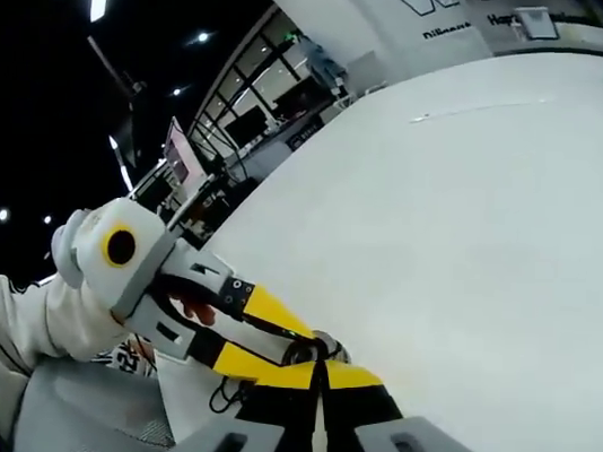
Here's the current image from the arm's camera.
- viewer distance to the point at column 204, row 347: 12.3 centimeters
- viewer distance to the wheel seen at column 326, row 346: 12.8 centimeters
- viewer distance to the point at column 346, row 296: 17.3 centimeters
